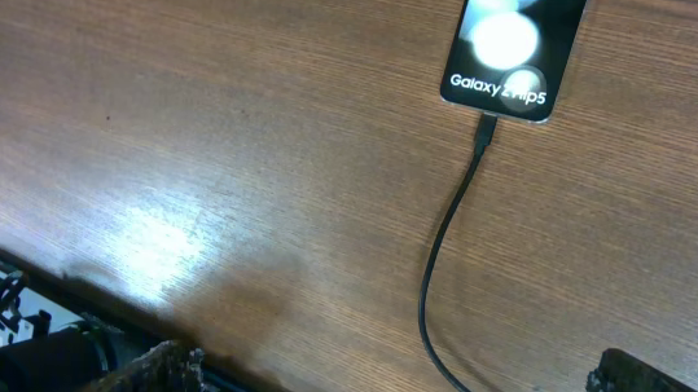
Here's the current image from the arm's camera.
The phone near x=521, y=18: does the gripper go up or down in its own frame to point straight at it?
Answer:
Shift up.
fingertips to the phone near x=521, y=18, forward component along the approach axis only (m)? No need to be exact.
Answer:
0.21 metres forward.
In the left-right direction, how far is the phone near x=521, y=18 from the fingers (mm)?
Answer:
74 millimetres right, roughly.
